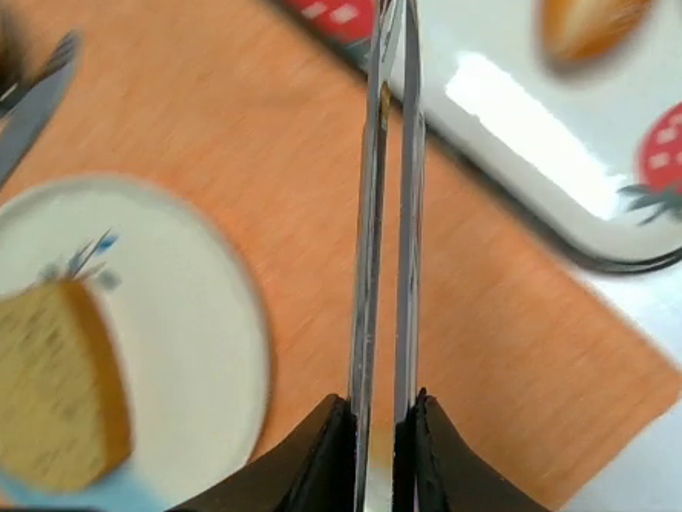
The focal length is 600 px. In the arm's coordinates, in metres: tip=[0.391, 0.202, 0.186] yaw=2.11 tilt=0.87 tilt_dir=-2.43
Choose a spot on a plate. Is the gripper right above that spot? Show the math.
Plate: pixel (177, 295)
Where the gripper would land: (456, 363)
Offset right in the picture ≈ -0.154 m
Offset up in the picture ≈ 0.034 m
Picture right, in the arm's axes = (cos(yaw), sin(yaw)) = (cos(2.11), sin(2.11)) = (-0.513, 0.858)
Picture up, in the arm's axes = (-sin(yaw), cos(yaw)) = (-0.858, -0.513)
Move = offset right × picture right + offset up × picture up = -0.154 × (-0.513, 0.858) + 0.034 × (-0.858, -0.513) = (0.050, -0.150) m
Goal = tip + move = (0.391, 0.202) + (0.050, -0.150) = (0.441, 0.052) m
Distance to move = √(0.050² + (-0.150)²) = 0.158 m
Lined up (within 0.02 m)? 0.158 ≥ 0.02, so no
